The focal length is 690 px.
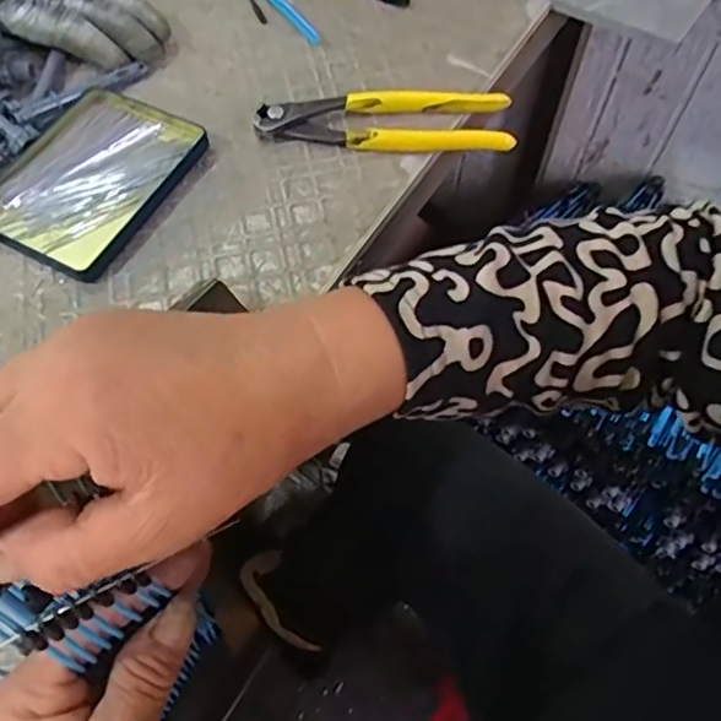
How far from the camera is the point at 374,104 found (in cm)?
45.6

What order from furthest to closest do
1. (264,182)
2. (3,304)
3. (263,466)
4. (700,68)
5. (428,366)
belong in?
(700,68) > (264,182) > (3,304) > (428,366) > (263,466)

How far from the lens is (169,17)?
20.14 inches

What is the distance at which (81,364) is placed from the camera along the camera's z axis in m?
0.184

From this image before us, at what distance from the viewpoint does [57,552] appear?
18.9 cm

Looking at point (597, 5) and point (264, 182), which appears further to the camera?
point (597, 5)

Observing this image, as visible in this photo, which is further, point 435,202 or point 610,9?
point 435,202

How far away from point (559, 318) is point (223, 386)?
0.130 meters

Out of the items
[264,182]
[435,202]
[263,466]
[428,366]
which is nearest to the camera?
[263,466]

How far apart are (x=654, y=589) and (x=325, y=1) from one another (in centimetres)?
49.7

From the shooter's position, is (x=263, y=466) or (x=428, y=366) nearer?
(x=263, y=466)

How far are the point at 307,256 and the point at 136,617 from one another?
22.8cm

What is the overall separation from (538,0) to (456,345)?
39.9 centimetres

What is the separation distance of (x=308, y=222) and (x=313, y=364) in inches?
8.90

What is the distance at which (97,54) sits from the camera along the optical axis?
1.532 feet

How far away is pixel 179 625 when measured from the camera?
0.838ft

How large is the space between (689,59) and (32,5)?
59.1cm

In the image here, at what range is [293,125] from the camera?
1.487 feet

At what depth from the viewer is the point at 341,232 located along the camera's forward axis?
42.0 centimetres

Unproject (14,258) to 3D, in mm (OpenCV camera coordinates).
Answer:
(-205, -61, 409)

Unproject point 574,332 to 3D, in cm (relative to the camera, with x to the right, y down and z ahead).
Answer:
(8.0, -1.0, 25.6)

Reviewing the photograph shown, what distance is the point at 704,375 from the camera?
0.274 m

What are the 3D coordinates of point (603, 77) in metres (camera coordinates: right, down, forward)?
(0.266, -0.309, 0.754)
